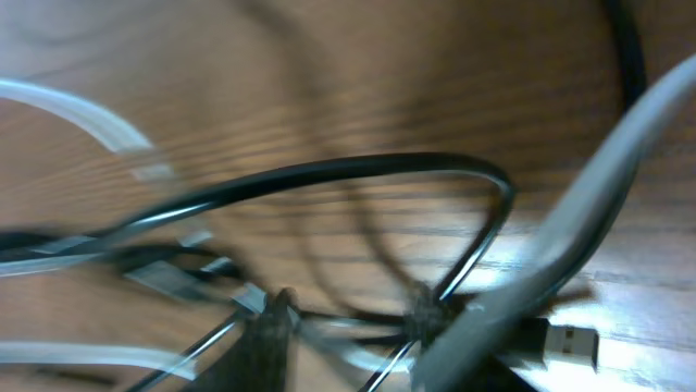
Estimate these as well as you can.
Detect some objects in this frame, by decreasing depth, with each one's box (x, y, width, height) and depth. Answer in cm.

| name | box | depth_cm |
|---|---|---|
| white cable | [0, 341, 197, 39] | 25.1 |
| black cable | [102, 243, 144, 38] | 24.6 |
| white cable | [0, 78, 212, 168] | 22.4 |
| black cable | [125, 311, 121, 81] | 21.3 |
| white cable | [233, 283, 181, 89] | 18.7 |
| black cable | [300, 310, 105, 17] | 14.9 |
| black cable | [414, 0, 233, 382] | 11.1 |
| USB connector | [498, 318, 101, 51] | 10.2 |
| white cable | [413, 54, 283, 338] | 9.4 |

